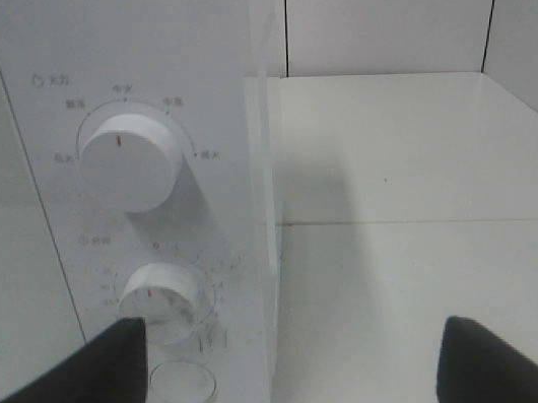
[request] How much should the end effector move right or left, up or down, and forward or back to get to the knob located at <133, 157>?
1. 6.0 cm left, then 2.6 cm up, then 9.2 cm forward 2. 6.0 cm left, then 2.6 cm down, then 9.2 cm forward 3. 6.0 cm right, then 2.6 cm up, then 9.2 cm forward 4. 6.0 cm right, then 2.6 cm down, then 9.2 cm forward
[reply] 1
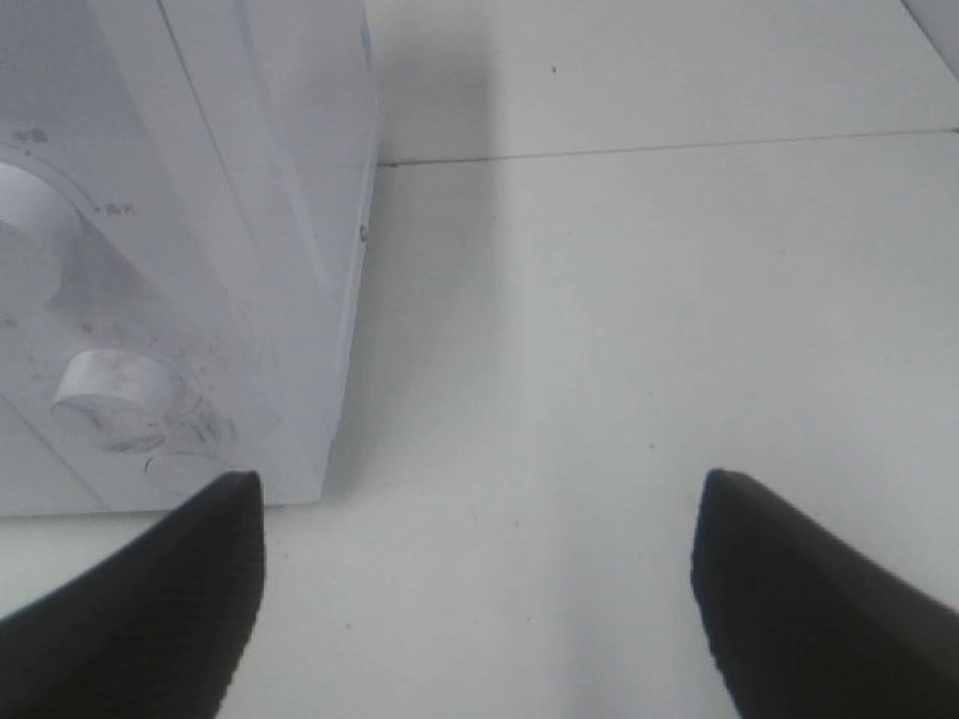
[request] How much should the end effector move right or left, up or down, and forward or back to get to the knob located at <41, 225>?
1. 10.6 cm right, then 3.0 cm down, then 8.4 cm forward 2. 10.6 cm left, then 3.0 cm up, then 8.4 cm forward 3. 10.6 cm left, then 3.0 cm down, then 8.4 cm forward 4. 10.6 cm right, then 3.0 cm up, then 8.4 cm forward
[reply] 2
